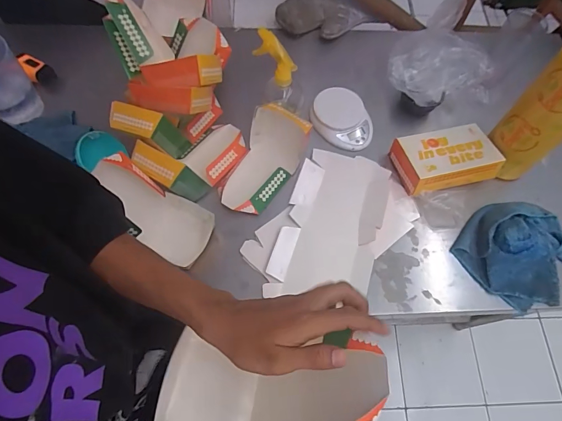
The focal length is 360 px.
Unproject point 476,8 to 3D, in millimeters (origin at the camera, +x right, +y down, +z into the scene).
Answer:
(977, -1007, 1712)

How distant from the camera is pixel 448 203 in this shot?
0.658 metres

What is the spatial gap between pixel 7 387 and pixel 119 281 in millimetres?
137

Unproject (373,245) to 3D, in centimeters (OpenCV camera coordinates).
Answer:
(17.0, 6.4, 64.0)

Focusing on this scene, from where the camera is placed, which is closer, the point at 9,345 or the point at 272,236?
the point at 9,345

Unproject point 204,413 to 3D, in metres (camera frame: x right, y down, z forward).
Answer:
(-0.081, 0.215, 0.383)

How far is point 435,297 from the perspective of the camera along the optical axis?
2.016ft

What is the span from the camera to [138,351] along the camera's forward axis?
43.4 centimetres

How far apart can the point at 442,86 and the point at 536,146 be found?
20.0 cm

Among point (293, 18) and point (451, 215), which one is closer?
point (451, 215)

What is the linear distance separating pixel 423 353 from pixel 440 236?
0.846 meters

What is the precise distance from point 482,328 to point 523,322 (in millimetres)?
192

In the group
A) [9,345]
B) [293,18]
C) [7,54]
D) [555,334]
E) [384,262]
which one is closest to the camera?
[9,345]

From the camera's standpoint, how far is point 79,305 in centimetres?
31.8

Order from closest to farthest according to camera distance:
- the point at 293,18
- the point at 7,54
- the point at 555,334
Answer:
the point at 7,54
the point at 293,18
the point at 555,334

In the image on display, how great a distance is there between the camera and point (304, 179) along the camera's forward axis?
69.6cm

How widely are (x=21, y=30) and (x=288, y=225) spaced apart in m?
0.825

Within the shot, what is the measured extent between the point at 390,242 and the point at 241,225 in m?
0.279

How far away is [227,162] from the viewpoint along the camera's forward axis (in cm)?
71.8

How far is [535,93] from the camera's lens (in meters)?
0.560

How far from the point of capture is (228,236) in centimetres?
66.1

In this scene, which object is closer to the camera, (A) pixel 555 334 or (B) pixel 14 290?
(B) pixel 14 290

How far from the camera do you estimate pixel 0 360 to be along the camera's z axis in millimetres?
219
